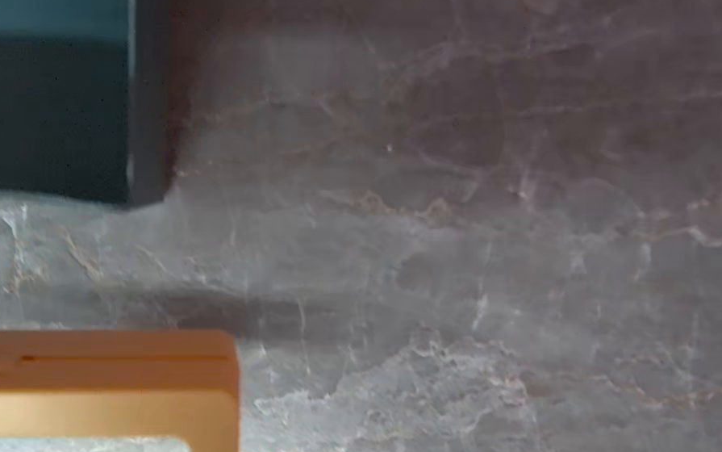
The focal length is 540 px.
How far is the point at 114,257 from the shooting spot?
185 millimetres

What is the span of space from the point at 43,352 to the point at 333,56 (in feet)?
0.485

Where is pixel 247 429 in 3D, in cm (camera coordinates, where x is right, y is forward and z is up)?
(-4.3, 19.6, -7.2)

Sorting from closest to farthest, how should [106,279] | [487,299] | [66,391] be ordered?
[66,391], [106,279], [487,299]

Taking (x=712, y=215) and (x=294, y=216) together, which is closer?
(x=294, y=216)

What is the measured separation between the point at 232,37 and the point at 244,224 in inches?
2.35

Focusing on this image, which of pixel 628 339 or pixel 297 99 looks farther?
pixel 628 339

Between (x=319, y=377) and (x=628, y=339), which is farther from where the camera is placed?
(x=628, y=339)

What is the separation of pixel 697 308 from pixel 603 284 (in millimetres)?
33

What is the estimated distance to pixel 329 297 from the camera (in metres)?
0.200

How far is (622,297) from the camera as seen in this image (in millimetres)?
220

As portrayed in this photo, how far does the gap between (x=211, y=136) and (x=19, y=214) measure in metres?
0.076

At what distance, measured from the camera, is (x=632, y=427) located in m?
0.223

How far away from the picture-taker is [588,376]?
0.720ft

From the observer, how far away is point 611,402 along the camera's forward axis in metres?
0.221

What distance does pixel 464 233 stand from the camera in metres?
0.209

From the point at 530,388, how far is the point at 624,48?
11.0 cm

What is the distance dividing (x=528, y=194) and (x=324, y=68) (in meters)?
0.081

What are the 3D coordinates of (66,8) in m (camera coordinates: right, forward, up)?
(-0.100, 0.175, 0.070)

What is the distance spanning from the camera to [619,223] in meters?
0.218

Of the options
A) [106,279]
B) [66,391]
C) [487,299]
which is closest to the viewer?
[66,391]

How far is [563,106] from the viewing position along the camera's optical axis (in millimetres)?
213

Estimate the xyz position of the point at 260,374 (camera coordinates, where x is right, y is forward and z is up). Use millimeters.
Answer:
(-37, 197, -52)
